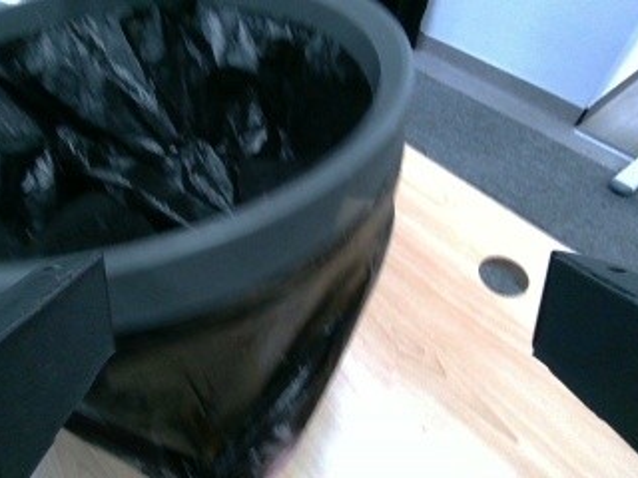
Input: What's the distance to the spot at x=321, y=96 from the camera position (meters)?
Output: 0.258
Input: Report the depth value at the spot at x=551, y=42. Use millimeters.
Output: 1642
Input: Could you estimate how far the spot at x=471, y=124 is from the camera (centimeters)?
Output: 166.6
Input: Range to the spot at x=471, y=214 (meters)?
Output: 0.524
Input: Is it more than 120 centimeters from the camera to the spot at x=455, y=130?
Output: Yes.
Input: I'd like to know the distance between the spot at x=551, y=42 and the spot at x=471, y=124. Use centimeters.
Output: 39.9
